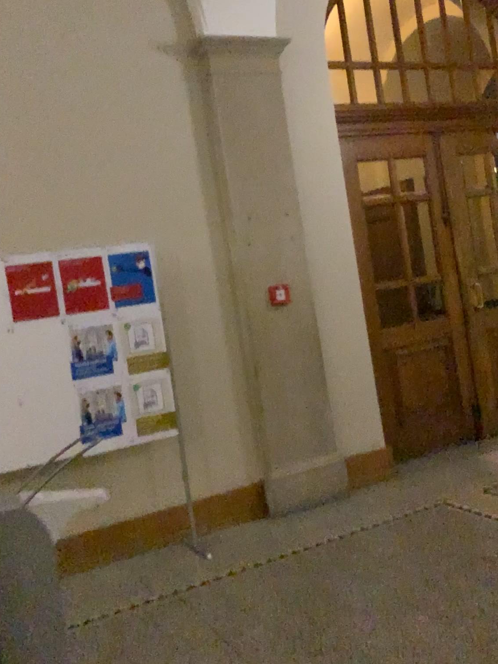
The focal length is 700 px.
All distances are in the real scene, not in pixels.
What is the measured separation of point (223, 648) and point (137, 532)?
5.01 ft

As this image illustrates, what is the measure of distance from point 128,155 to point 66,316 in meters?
1.20

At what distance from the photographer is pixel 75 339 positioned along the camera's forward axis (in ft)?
13.6

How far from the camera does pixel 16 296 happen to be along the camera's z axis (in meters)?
4.01

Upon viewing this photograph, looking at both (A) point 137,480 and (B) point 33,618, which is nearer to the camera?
(B) point 33,618

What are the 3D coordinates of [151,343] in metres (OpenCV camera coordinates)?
(-0.60, 0.07, 4.31)

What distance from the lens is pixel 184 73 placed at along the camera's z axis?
4.78 meters

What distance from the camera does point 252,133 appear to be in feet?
16.0

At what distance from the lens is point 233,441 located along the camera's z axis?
193 inches

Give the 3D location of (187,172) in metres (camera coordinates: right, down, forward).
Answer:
(-0.43, -1.10, 4.79)

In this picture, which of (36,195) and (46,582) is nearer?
(46,582)

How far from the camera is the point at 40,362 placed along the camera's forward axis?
407 cm

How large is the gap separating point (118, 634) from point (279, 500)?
5.64 feet

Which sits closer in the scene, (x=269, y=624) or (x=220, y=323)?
(x=269, y=624)

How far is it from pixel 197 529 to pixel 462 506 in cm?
169

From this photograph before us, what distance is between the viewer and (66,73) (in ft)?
14.5

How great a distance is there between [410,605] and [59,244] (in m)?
2.86

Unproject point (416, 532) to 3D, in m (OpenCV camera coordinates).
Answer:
(0.96, 1.15, 4.10)

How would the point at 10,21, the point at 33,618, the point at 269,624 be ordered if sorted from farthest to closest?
the point at 10,21 → the point at 269,624 → the point at 33,618

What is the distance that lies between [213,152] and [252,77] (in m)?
0.63

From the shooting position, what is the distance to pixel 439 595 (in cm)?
329

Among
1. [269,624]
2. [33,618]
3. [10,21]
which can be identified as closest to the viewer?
[33,618]

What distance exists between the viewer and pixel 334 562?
385 centimetres
